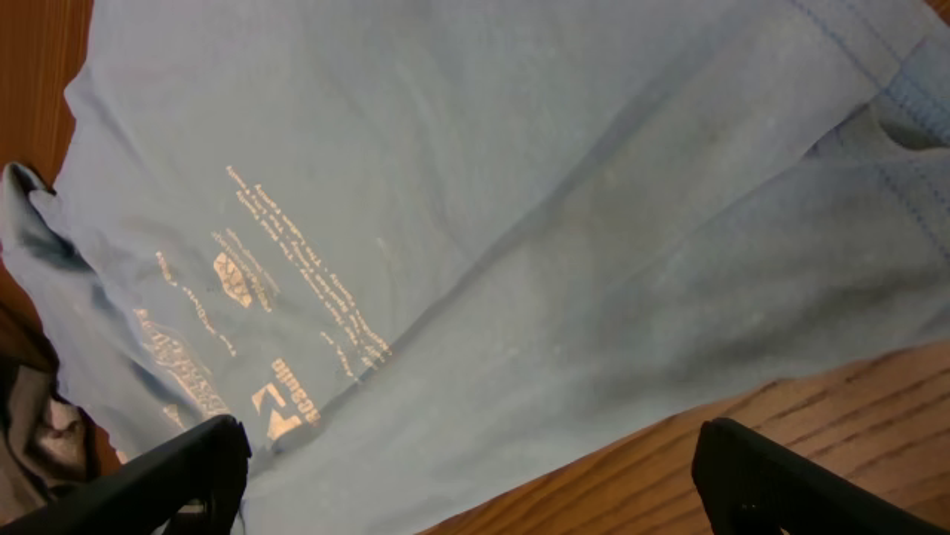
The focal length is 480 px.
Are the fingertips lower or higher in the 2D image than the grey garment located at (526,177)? lower
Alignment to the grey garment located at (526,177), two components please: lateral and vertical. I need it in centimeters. right 2.2, then up 2.2
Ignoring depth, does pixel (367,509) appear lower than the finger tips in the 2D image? yes
